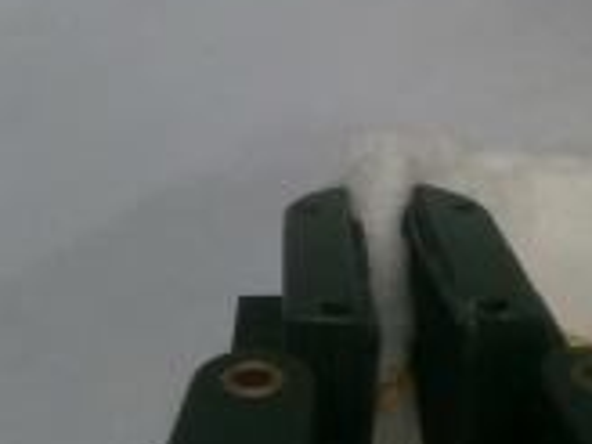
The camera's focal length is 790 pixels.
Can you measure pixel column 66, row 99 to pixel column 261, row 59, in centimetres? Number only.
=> 4.1
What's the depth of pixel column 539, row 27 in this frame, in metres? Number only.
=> 0.180
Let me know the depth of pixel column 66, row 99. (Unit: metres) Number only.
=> 0.157
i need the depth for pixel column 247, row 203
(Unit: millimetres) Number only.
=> 151
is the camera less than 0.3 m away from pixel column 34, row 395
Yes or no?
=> Yes
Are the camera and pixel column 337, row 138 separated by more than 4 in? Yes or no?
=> Yes
